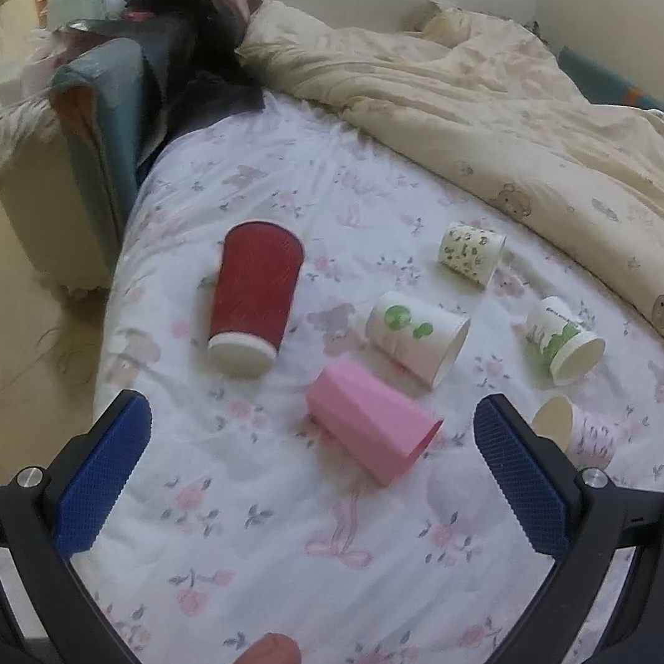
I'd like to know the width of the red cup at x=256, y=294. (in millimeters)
71
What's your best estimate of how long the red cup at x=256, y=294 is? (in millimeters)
144
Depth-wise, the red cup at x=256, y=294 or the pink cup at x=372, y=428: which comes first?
pink cup
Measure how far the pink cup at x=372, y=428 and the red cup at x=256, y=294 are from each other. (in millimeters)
148
